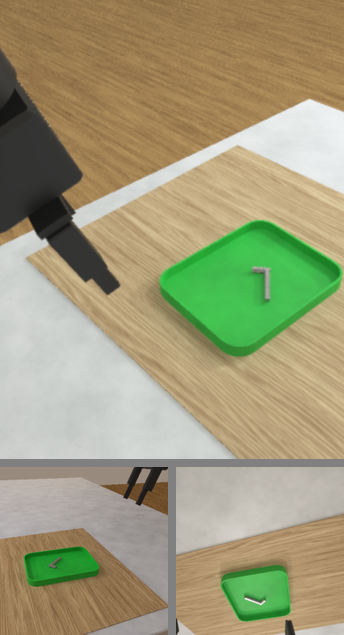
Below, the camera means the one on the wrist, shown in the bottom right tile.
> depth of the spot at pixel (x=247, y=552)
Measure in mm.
~276 mm
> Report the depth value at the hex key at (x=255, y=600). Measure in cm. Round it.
~36 cm
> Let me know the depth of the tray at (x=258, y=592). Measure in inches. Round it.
~14 in
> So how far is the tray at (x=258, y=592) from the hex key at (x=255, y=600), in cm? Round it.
~3 cm
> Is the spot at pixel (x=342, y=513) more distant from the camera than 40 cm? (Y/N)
N
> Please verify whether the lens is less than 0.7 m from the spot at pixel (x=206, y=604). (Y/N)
Y
